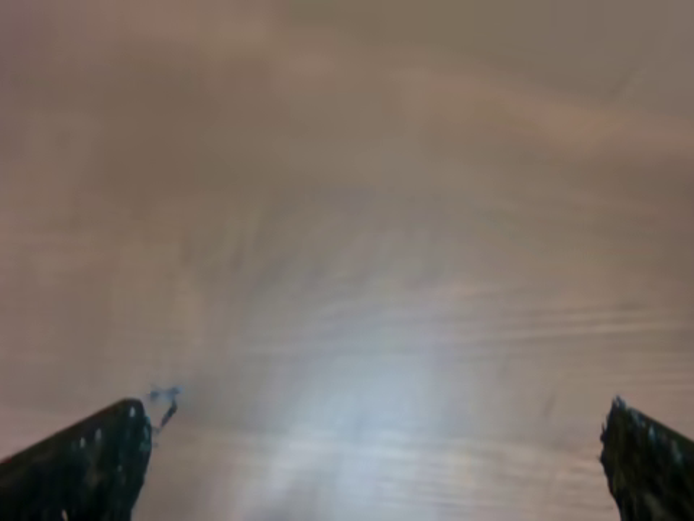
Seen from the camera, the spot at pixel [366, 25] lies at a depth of 45.0 centimetres.
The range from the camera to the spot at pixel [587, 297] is 37.5 centimetres.
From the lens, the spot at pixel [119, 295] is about 31.2 centimetres away.
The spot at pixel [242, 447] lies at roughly 28.7 centimetres from the camera.
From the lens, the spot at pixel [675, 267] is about 40.4 centimetres away.
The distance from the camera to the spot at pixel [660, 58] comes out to 45.4 centimetres.
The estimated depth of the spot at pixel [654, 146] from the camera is 46.4 centimetres.
